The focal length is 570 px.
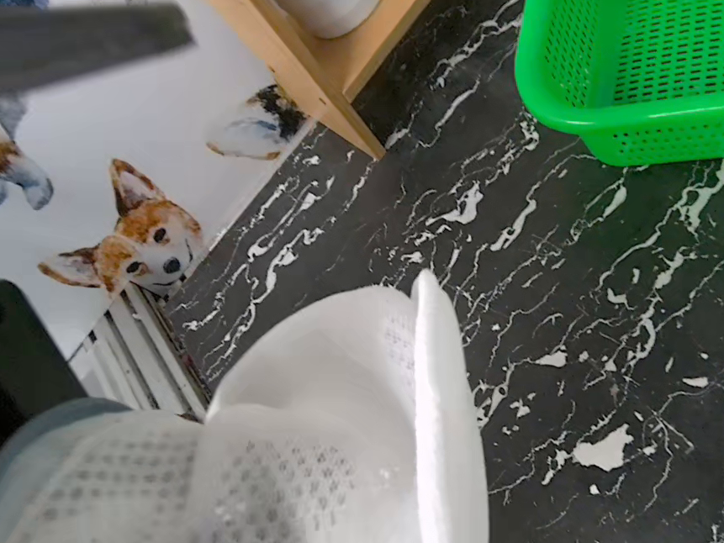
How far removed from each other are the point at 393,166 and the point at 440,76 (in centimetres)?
10.0

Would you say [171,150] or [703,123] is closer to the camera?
[703,123]

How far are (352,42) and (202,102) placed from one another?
0.205m

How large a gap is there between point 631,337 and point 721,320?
2.33 inches

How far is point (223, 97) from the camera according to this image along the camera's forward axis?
688 millimetres

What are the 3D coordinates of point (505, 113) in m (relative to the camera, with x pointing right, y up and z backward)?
(0.135, 0.132, -0.526)

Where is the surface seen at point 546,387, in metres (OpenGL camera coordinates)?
(0.137, -0.080, -0.394)

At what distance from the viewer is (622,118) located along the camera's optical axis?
0.343 meters

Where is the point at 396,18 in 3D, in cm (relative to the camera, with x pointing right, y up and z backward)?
(3.7, 20.7, -54.2)

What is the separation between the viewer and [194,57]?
25.84 inches

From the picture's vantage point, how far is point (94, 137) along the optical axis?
2.119 ft

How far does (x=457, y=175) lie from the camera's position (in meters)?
0.526

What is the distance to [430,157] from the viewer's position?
55.3 cm

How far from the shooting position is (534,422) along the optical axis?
388 mm

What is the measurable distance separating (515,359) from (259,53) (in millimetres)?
407

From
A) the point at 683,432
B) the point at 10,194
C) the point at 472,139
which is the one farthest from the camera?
the point at 10,194

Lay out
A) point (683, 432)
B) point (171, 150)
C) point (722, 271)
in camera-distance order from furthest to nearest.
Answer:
point (171, 150), point (722, 271), point (683, 432)

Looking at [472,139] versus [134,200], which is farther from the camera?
[134,200]

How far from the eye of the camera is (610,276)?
40.5 cm

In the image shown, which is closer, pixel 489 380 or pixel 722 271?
pixel 722 271

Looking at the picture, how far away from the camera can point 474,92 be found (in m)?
0.558

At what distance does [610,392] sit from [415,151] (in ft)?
0.974

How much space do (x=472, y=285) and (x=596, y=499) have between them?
19.1 cm
